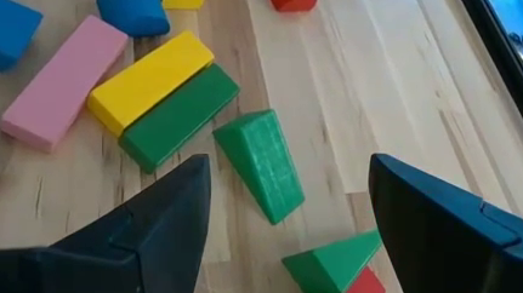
Query: Which edge should a side-to-side scan start from, right or left, if the yellow bar @ (124, 97) is meant to come after the pink bar @ (38, 119)?
A: right B: left
Result: B
Query: After a top-bottom mirror of this image, would the yellow bar @ (124, 97) sit in the right or left half?
A: left B: right
Result: A
Query: To push the pink bar @ (38, 119) aside, should the gripper travel along the left or right part of the frame?
A: right B: left
Result: B
